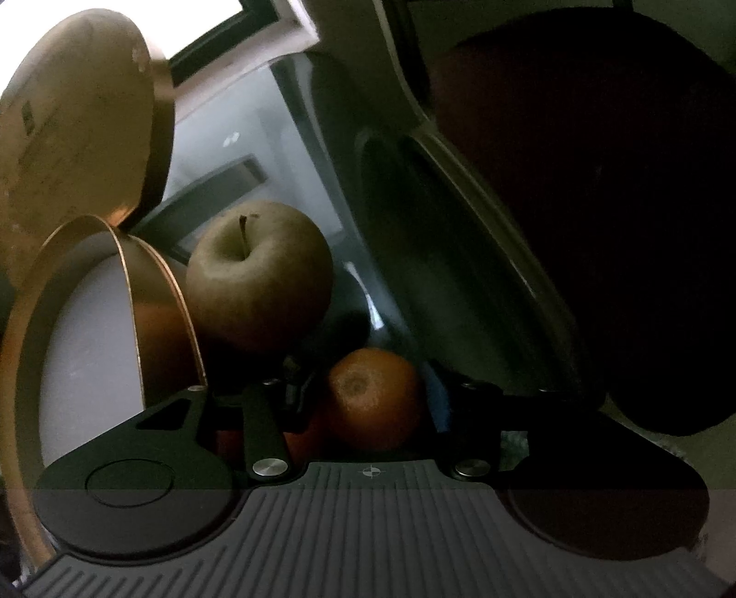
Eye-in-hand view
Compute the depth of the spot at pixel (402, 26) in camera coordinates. The spot at pixel (402, 26) lies at roughly 206 mm from the camera.
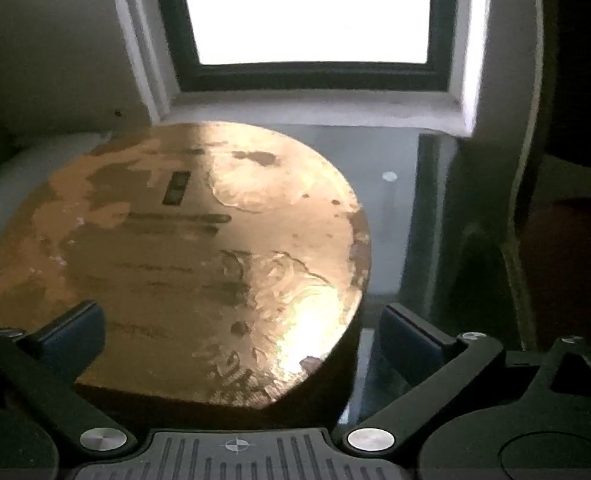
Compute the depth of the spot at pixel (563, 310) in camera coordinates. The spot at pixel (563, 310) lies at roughly 429 mm from the camera.
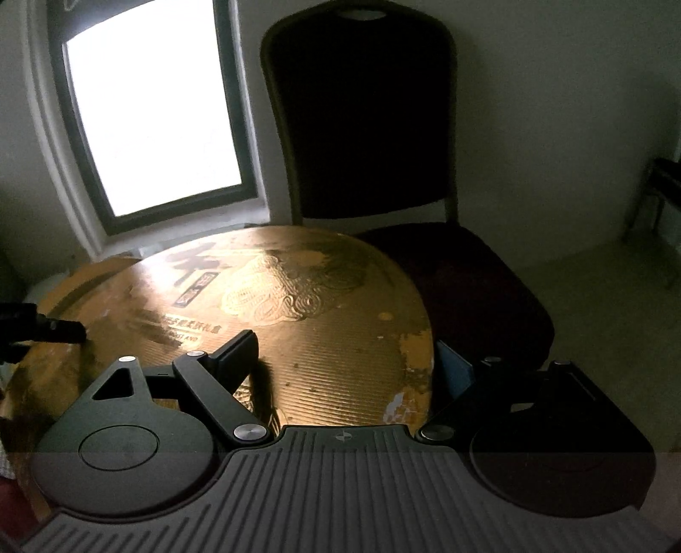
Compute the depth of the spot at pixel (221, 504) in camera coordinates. The spot at pixel (221, 504) lies at roughly 38 mm from the camera.
